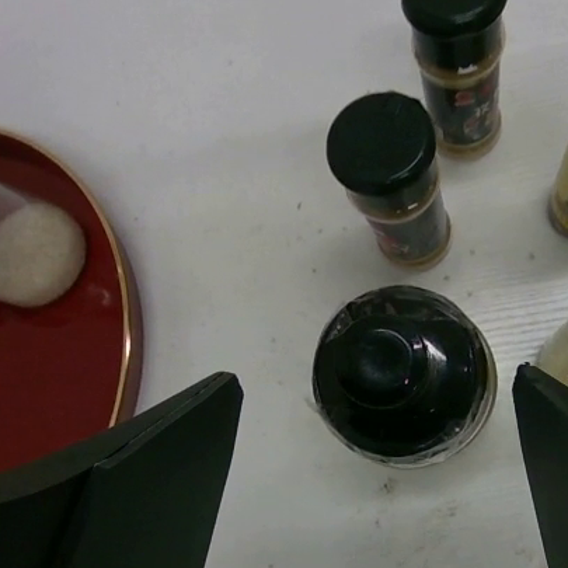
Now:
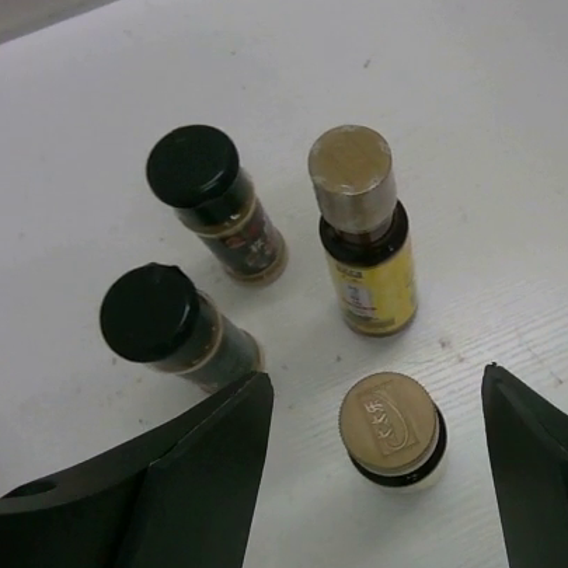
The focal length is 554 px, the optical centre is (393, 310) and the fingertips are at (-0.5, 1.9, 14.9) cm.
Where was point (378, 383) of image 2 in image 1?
out of view
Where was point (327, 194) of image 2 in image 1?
out of view
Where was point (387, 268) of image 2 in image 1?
out of view
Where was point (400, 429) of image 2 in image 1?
out of view
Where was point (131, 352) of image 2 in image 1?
[352, 182]
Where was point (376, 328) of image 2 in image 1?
out of view
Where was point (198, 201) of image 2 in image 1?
[451, 32]
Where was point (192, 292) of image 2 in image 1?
[431, 132]
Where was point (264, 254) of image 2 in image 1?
[483, 123]
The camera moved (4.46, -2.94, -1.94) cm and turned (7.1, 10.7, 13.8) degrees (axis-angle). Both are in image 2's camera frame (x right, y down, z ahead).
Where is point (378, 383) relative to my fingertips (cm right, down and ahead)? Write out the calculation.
In image 1: out of view, so can't triangulate
Estimated depth: about 15.9 cm
Right of the camera = (x - centre x) * depth / focal length = (378 - 393) * 15.9 / 554 = -0.4 cm
Down from the camera = (y - centre y) * depth / focal length = (383 - 310) * 15.9 / 554 = 2.1 cm
Offset = (right, down, depth) - fingertips = (-0.4, 2.1, 15.9) - (-0.5, 1.9, 14.9) = (0.1, 0.2, 1.0) cm
Between the fingers? maybe
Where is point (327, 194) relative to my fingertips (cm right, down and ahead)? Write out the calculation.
In image 1: out of view, so can't triangulate
Estimated depth: about 18.0 cm
Right of the camera = (x - centre x) * depth / focal length = (327 - 393) * 18.0 / 554 = -2.1 cm
Down from the camera = (y - centre y) * depth / focal length = (194 - 310) * 18.0 / 554 = -3.8 cm
Offset = (right, down, depth) - fingertips = (-2.1, -3.8, 18.0) - (-0.5, 1.9, 14.9) = (-1.6, -5.7, 3.1) cm
Between the fingers? no
